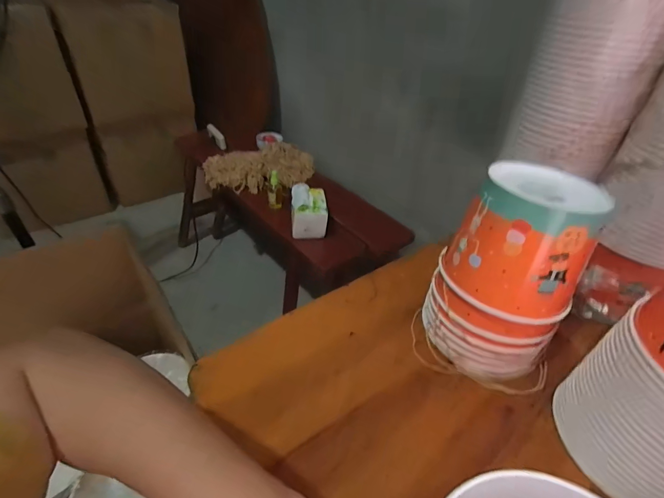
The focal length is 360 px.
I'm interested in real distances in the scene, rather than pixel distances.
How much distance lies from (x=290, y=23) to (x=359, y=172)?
75.8 cm

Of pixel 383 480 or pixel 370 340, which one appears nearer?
pixel 383 480

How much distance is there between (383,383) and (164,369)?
464 millimetres

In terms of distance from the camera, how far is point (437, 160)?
1130 mm

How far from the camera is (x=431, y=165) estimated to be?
1131mm

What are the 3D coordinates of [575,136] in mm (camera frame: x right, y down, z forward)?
(342, -158, 501)

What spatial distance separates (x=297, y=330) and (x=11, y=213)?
1127 millimetres

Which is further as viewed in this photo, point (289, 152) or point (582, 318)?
point (289, 152)

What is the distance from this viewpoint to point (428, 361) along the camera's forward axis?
0.488m

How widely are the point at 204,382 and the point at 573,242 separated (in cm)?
44.2

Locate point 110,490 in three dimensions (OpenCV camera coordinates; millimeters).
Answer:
(-346, 378, 559)

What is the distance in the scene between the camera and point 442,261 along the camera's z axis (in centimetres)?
47.9

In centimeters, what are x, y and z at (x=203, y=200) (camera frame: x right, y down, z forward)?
(-56.2, -21.2, 156.1)

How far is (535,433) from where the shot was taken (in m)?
0.417

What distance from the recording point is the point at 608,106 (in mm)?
466

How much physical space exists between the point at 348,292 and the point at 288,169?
29.65 inches

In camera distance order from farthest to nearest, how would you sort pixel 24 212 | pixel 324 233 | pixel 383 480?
pixel 24 212 > pixel 324 233 > pixel 383 480

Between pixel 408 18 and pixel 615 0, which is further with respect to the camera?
pixel 408 18

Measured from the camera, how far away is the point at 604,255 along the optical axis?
516 millimetres

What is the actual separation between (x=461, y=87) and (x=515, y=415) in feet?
3.151

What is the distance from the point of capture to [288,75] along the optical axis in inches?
59.94

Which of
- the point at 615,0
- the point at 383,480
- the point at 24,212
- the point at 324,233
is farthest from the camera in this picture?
the point at 24,212

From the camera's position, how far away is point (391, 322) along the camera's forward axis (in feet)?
1.753
